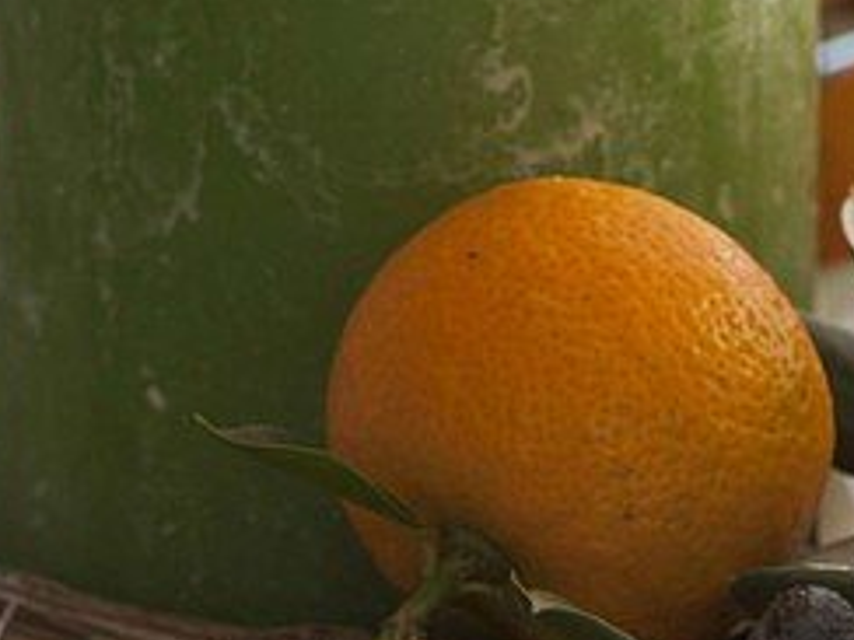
From the viewpoint of this photo, the whole orange at <586, 400> is 56 cm away.
From the viewpoint of this photo, the surface at <33, 278> is 61 cm away.
From the viewpoint of this photo, the surface at <64, 78> is 60 cm away.
From the viewpoint of this photo, the surface at <502, 634> is 57 cm away.
From the viewpoint of this photo, the surface at <624, 50> is 59 cm away.
Taking depth into account, the surface at <624, 50> and the whole orange at <586, 400> are 5 cm apart.
Measured point to point, the surface at <502, 634> and the surface at <64, 78> are 7 cm apart.
